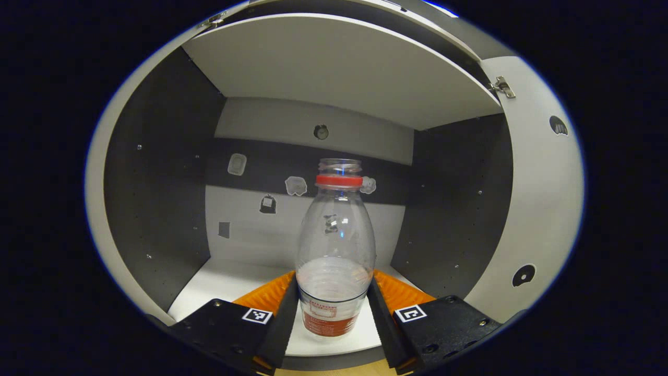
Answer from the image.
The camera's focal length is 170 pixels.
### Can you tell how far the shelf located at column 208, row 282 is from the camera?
21.7 centimeters

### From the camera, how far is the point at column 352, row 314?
10.7 centimeters

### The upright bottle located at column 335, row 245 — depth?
9.8 centimeters

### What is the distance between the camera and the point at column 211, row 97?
20.8 centimeters

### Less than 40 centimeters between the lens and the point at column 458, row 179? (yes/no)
yes

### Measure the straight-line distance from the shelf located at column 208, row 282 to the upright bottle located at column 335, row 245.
33.2 centimeters

